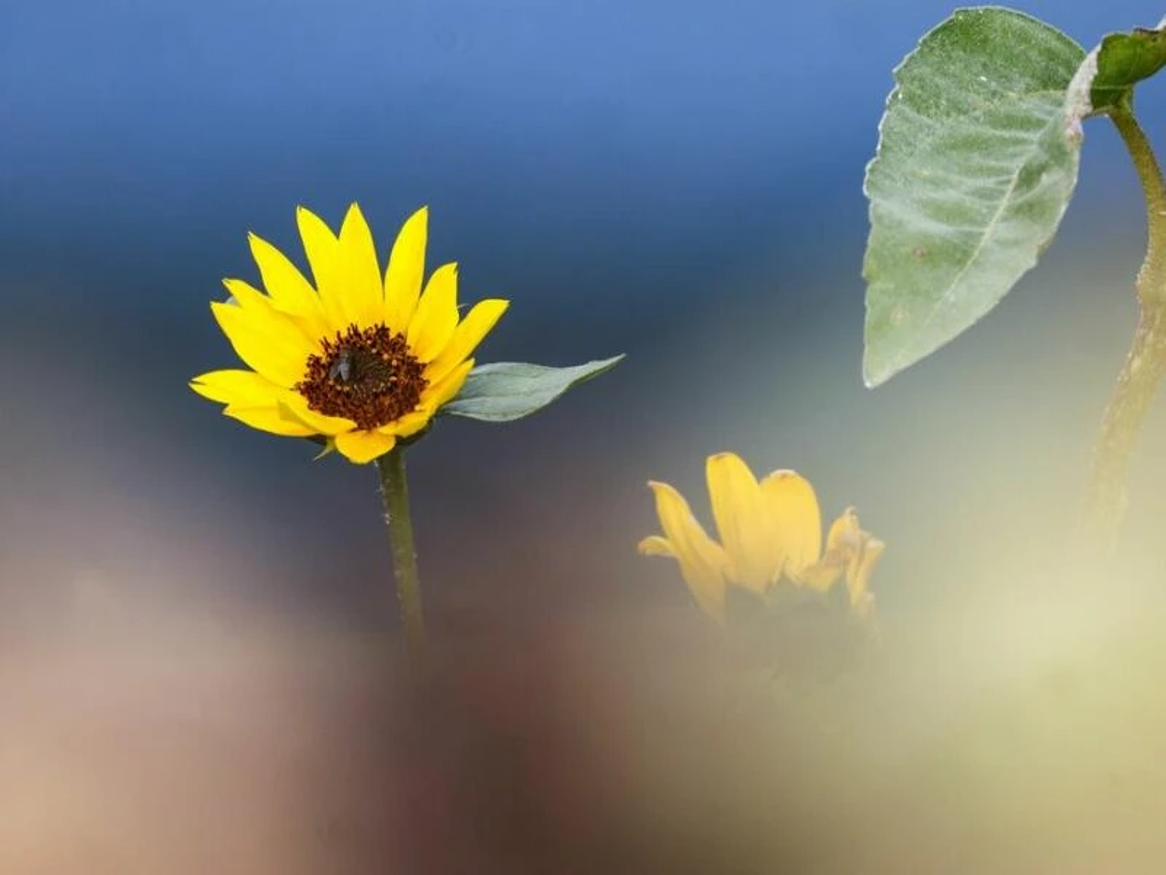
Q1. Can the hand, opened 7 inches, get around the yellow flower head at x=346, y=339? (yes/no)
A1. yes

Q2. Can the hand, opened 2 inches, get around the flower disc florets? (yes/no)
A2. yes

Q3. Can the hand, opened 0.8 inches, get around the yellow petal at x=693, y=550? (yes/no)
A3. yes

Q4. Any idea how wide the green stem at x=402, y=547 is?
A4. approximately 0.2 inches

